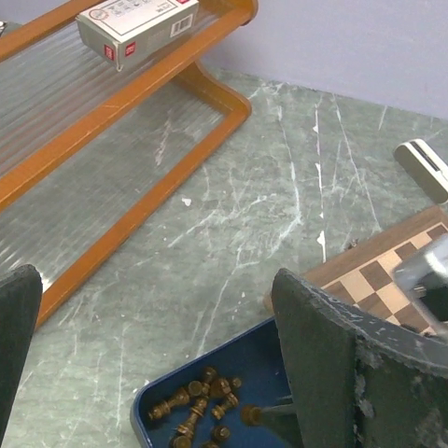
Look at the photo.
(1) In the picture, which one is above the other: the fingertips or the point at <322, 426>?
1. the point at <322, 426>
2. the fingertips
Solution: 2. the fingertips
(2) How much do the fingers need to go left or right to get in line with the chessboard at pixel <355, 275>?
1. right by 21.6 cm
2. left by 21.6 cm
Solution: 1. right by 21.6 cm
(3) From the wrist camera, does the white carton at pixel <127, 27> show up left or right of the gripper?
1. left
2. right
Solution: 1. left
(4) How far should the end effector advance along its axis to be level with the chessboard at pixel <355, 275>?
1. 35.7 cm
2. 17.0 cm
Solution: 2. 17.0 cm
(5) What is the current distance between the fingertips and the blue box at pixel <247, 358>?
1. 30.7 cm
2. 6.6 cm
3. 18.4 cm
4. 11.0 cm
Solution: 1. 30.7 cm
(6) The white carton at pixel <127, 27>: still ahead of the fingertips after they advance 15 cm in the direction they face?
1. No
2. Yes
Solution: 2. Yes
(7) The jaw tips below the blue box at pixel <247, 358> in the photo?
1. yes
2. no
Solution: 2. no
